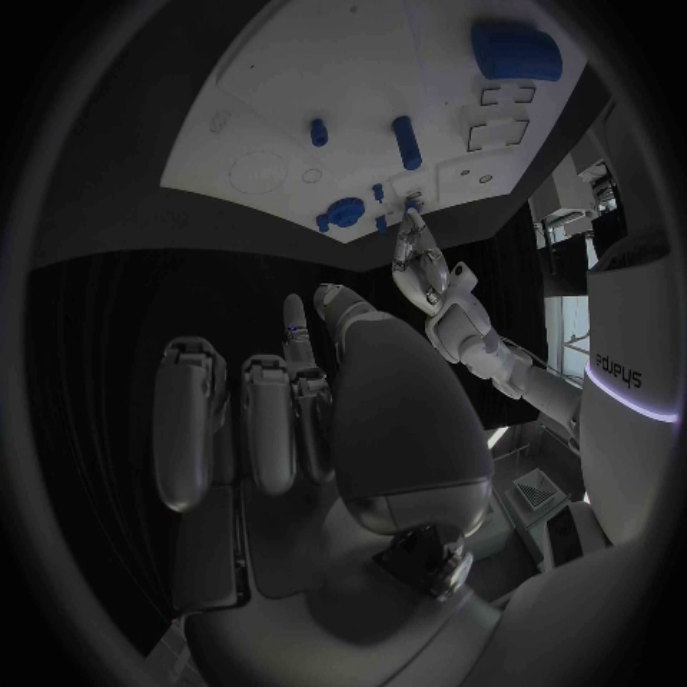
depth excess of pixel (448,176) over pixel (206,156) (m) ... 0.10
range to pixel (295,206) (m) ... 0.25
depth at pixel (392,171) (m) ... 0.21
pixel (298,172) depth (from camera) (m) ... 0.18
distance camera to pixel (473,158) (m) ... 0.17
